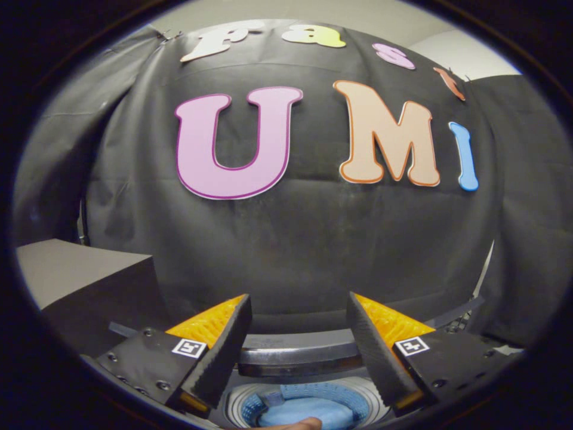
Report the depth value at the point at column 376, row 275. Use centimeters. The depth is 44.4cm.
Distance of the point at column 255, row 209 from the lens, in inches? Estimated at 16.4in.
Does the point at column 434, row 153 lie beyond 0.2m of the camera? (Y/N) Y
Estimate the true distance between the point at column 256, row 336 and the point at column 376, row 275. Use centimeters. Somewhere around 33.8cm.
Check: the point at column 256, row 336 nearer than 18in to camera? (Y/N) Y
